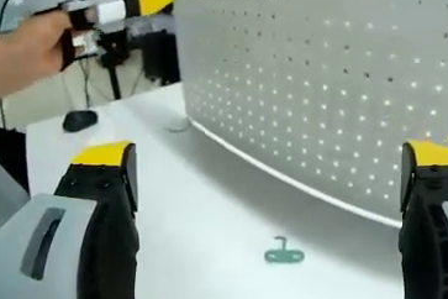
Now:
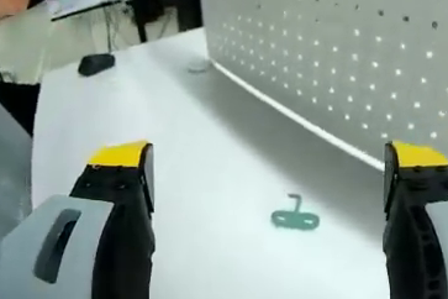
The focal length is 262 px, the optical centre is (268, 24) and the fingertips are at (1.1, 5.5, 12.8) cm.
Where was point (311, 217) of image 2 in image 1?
[298, 253]
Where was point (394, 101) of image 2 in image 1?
[379, 148]
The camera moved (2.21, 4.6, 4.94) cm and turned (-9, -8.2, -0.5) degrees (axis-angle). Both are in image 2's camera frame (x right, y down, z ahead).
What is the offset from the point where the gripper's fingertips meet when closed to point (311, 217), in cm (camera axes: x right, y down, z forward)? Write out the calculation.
In image 1: (298, 253)
Lens distortion: too large to triangulate
Depth by eye ≈ 18.1 cm
Right of the camera ≈ 3.8 cm
Down from the camera ≈ 16.9 cm
Offset = (right, down, depth) - fingertips = (3.8, 16.9, 18.1) - (1.1, 5.5, 12.8) = (2.7, 11.4, 5.3) cm
Would the fingertips close on that exact spot? no
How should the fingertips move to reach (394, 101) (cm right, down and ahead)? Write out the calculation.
In image 1: (379, 148)
Lens distortion: too large to triangulate
Depth by eye ≈ 22.2 cm
Right of the camera ≈ 12.0 cm
Down from the camera ≈ 7.4 cm
Offset = (right, down, depth) - fingertips = (12.0, 7.4, 22.2) - (1.1, 5.5, 12.8) = (10.9, 1.9, 9.4) cm
Would the fingertips close on that exact spot? no
